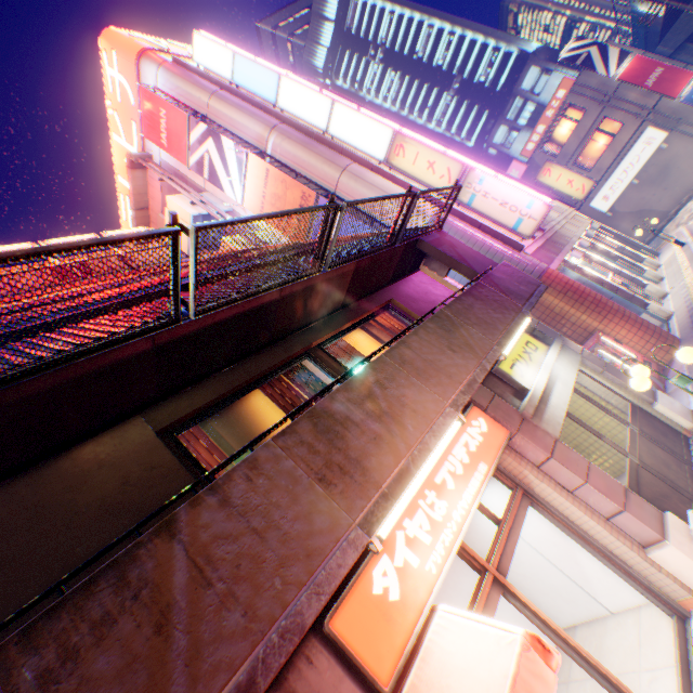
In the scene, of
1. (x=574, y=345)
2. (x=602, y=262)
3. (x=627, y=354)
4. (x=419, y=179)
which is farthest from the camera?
(x=602, y=262)

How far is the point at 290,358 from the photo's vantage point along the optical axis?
240 inches

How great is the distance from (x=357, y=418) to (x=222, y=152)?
18175mm

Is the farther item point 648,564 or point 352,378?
point 648,564

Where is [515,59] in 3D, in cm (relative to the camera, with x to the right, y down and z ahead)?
(2471, -4193, 5053)

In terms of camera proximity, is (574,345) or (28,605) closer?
(28,605)

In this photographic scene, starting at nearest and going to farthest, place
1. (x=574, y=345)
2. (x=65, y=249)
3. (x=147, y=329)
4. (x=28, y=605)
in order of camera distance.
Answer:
(x=28, y=605) → (x=65, y=249) → (x=147, y=329) → (x=574, y=345)

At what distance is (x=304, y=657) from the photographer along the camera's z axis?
9.93ft

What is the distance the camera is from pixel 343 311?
7488 mm

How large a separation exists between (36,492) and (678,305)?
1849cm

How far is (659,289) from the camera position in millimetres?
15070

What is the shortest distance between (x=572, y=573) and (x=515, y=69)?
2622 inches

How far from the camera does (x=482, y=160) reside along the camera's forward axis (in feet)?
190

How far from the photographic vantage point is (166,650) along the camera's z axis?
2.04m

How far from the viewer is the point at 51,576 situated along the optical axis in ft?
10.2

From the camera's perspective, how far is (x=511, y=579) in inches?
287

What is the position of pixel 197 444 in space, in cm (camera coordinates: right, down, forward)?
(-204, 134, 475)

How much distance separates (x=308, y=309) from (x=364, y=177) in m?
10.5

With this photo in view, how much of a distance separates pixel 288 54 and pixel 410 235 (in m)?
96.6

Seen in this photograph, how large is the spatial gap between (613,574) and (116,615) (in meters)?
7.34

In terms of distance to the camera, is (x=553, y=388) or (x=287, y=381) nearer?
(x=287, y=381)

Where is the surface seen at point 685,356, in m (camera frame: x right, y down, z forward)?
(5.60, 0.17, 5.71)

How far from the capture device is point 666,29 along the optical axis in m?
32.7
